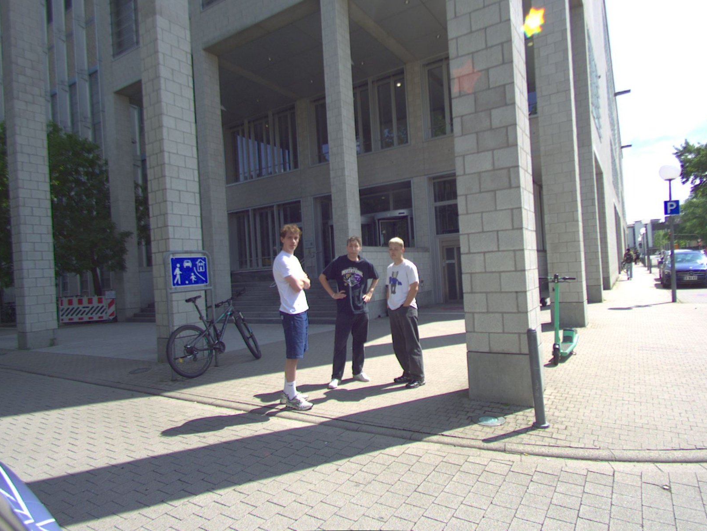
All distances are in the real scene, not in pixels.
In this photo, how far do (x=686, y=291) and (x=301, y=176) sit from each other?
15.3 m

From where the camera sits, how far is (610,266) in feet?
58.9

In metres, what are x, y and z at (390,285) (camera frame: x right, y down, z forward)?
(0.47, 0.24, 5.52)

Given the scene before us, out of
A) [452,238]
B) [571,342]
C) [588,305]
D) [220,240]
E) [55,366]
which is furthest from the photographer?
[452,238]

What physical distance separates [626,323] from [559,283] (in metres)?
4.33

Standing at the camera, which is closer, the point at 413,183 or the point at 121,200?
the point at 413,183

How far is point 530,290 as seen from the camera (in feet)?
13.8

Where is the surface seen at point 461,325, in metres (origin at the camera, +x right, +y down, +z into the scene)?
(2.38, 1.28, 9.69)

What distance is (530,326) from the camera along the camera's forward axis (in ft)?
13.7

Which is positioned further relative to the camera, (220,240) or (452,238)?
(452,238)

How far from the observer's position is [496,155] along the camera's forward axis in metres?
4.31

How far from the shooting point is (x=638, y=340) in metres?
7.08

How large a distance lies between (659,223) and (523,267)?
7185cm

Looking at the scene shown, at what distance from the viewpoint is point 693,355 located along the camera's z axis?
232 inches

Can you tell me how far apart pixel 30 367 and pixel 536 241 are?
864cm

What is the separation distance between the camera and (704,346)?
6.46 metres

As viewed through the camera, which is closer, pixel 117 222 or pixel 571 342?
pixel 571 342

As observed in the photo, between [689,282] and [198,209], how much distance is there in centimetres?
1812

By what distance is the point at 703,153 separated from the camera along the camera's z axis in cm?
4711

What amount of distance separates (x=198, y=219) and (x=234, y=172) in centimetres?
1596

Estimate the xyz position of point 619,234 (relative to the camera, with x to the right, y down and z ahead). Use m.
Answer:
(19.24, -2.20, 31.59)

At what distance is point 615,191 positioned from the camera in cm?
3334

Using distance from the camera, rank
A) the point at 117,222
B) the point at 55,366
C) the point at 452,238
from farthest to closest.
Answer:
the point at 117,222, the point at 452,238, the point at 55,366
